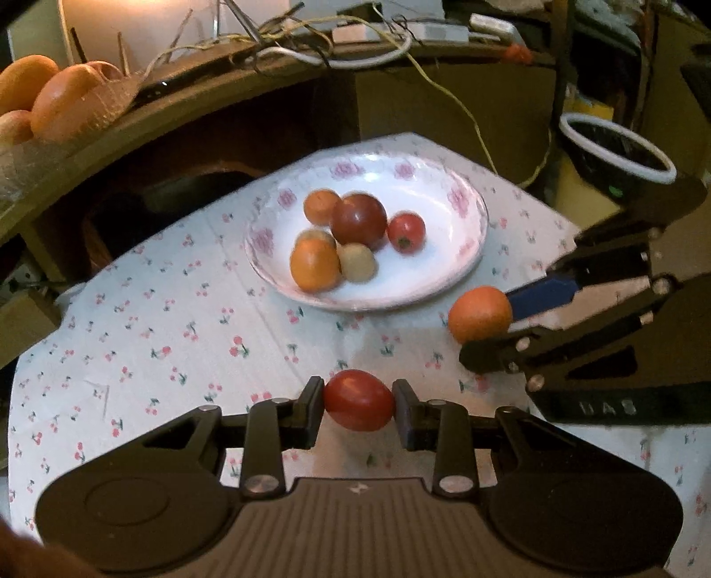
What depth does the camera see the point at <339, 331> at in cm?
Answer: 21 cm
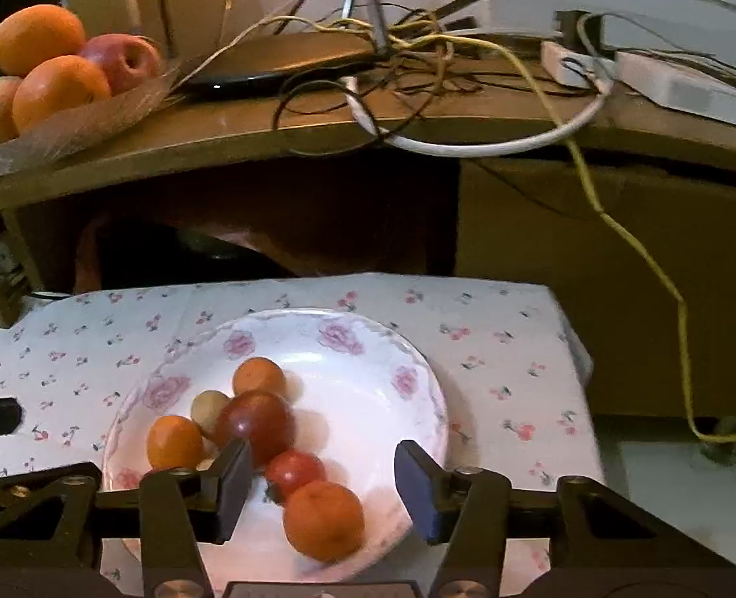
What depth does the camera see the point at <575, 437> at in cm?
Answer: 24 cm
